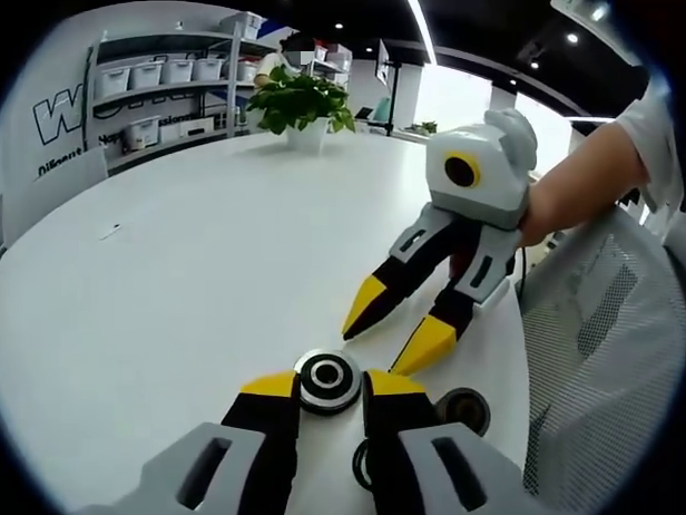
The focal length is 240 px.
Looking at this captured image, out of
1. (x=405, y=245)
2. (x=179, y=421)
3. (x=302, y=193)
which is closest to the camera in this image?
(x=179, y=421)

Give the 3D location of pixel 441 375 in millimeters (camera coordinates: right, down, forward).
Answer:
(75, 88, 152)

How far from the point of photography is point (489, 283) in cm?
12.6

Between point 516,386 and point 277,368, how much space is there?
0.646 ft

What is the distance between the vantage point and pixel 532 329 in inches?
8.29

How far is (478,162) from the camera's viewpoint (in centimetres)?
11.9

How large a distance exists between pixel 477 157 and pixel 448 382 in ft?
0.52

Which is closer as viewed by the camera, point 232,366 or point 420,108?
point 232,366

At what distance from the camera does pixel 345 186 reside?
18.14 inches

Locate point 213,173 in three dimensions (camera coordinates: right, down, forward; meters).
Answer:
(-0.317, -0.208, 0.490)

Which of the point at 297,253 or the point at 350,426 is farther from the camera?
the point at 297,253

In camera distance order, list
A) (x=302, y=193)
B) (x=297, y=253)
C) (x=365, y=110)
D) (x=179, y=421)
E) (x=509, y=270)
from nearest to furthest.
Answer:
(x=179, y=421) → (x=509, y=270) → (x=297, y=253) → (x=302, y=193) → (x=365, y=110)

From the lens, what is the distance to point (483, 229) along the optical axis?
0.15 m

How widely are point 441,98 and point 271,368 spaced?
5472mm

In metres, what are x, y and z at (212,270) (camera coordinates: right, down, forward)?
(-0.134, 0.012, 0.215)

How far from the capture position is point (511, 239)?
134 mm

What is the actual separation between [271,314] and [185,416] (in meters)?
0.11

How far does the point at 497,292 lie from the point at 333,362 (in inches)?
4.36

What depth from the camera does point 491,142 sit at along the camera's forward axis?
11.1 centimetres

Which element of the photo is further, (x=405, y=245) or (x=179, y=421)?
(x=405, y=245)

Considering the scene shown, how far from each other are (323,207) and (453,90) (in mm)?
5331

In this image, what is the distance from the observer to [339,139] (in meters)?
1.08

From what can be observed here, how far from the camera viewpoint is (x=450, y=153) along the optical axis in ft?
0.42
